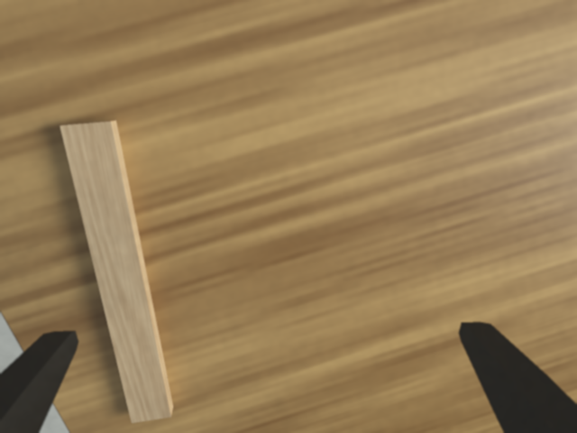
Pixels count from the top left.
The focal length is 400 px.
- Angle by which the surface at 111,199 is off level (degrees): 0
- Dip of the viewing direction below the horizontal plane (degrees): 72
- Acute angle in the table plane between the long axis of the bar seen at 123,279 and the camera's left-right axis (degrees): 86
